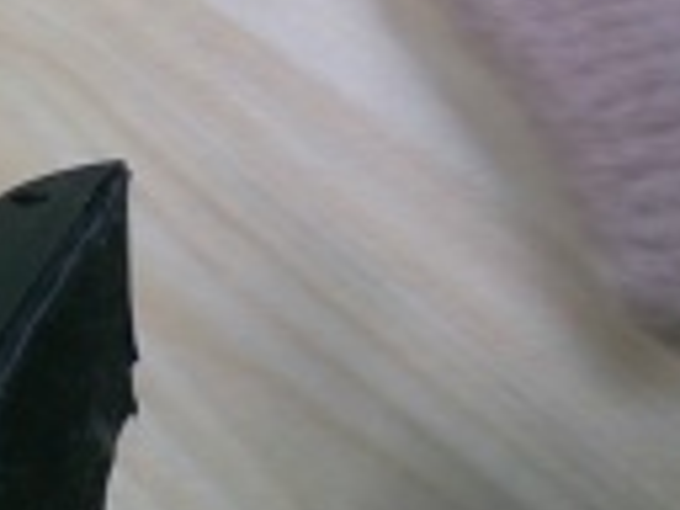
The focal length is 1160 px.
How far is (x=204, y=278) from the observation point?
14.7 centimetres

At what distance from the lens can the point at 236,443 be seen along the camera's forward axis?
0.454 feet

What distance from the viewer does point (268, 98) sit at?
0.155 meters

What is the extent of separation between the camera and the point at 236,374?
0.142 m

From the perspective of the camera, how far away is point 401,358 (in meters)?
0.138

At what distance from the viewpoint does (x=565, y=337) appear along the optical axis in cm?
13.5

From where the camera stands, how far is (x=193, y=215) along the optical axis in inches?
5.95

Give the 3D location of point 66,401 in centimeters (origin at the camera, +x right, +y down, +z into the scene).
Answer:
(-1.9, 1.0, 8.0)

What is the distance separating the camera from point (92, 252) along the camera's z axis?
86mm

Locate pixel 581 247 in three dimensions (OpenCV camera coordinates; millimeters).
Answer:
(29, -1, 139)

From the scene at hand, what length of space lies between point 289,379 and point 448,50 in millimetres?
49

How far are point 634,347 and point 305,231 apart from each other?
0.140 ft

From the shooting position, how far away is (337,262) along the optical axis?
0.474 ft

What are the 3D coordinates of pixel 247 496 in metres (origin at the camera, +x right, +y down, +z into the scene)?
(-0.011, 0.028, 0.136)

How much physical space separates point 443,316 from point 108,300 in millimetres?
59
